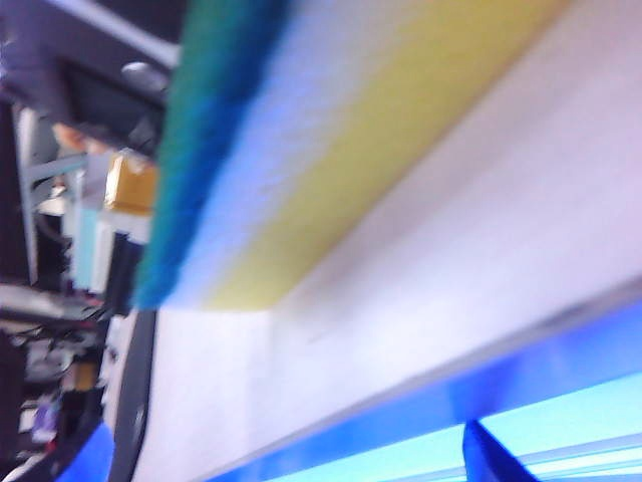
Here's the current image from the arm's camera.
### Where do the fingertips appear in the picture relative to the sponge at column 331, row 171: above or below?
below

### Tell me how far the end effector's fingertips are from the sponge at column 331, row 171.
5.8 centimeters

